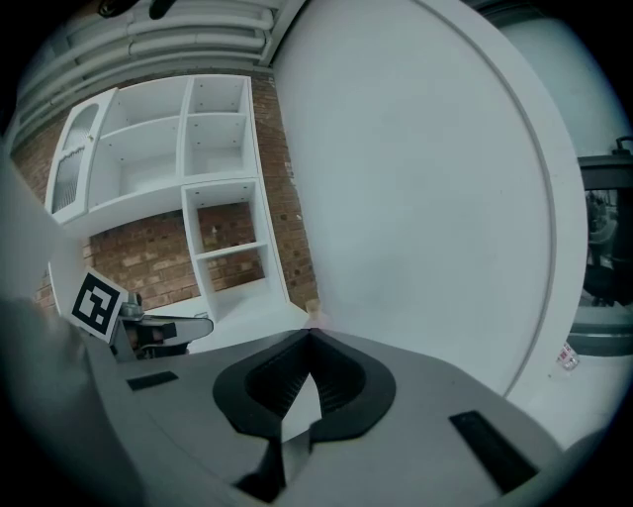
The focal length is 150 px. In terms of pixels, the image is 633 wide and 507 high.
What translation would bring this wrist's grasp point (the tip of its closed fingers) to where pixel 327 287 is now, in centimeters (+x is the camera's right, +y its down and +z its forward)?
(7.4, 15.5, 77.7)

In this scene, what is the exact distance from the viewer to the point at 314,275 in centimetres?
97.4

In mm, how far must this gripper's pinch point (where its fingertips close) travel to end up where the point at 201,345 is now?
440

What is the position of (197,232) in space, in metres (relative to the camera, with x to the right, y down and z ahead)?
(-0.491, -0.086, 0.516)

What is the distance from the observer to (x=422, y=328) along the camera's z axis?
0.431 metres

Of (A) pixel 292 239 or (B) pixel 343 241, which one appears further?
(A) pixel 292 239

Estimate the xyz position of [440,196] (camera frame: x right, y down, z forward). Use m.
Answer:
(0.334, -0.153, 0.320)

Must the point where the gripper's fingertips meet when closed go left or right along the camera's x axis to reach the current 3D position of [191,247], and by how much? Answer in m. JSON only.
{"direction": "left", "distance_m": 0.398}

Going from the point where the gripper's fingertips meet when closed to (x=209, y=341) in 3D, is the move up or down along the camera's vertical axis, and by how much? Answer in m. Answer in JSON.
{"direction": "down", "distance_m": 0.204}

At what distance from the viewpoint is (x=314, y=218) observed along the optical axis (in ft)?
2.746

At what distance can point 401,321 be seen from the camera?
0.505m

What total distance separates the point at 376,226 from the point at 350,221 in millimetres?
129

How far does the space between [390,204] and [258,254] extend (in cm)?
68.3

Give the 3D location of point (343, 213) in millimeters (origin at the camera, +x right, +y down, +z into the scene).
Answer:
(119, -176, 641)

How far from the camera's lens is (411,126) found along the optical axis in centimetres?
31.3

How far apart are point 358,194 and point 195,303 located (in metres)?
0.879

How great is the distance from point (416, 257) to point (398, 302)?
19.2cm

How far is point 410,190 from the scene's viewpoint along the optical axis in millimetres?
384

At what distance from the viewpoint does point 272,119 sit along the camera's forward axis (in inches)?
32.48

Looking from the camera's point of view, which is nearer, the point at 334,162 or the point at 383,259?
the point at 383,259

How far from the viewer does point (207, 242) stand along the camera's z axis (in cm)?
66.0

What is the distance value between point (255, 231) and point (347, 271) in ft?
1.578

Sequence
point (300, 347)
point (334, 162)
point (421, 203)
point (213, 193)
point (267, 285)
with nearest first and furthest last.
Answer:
point (300, 347)
point (421, 203)
point (213, 193)
point (334, 162)
point (267, 285)

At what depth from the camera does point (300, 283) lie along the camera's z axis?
3.049 ft

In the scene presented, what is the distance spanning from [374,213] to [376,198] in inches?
2.13

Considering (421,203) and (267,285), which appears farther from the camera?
(267,285)

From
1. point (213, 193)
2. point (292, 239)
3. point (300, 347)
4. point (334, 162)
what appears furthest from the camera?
point (292, 239)
